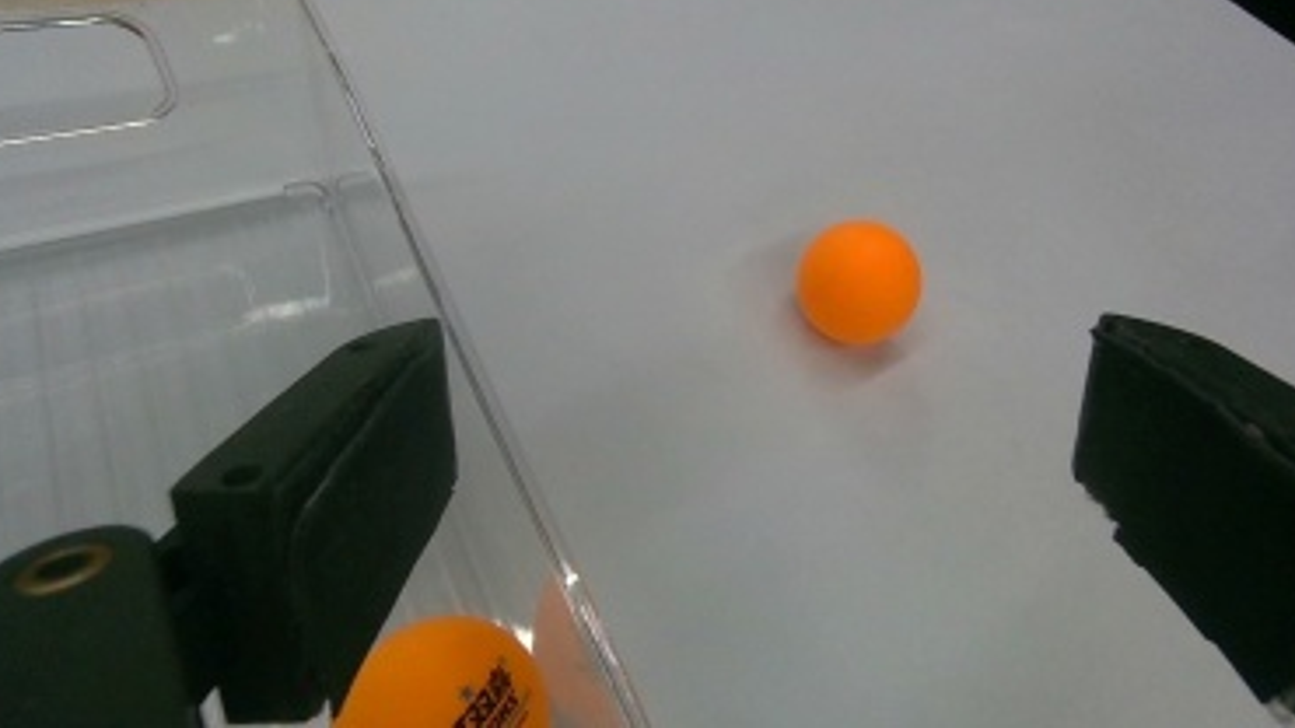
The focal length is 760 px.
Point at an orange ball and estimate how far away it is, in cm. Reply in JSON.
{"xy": [862, 264], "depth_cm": 23.3}
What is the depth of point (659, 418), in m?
0.226
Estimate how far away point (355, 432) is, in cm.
7.0
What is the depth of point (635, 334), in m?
0.243
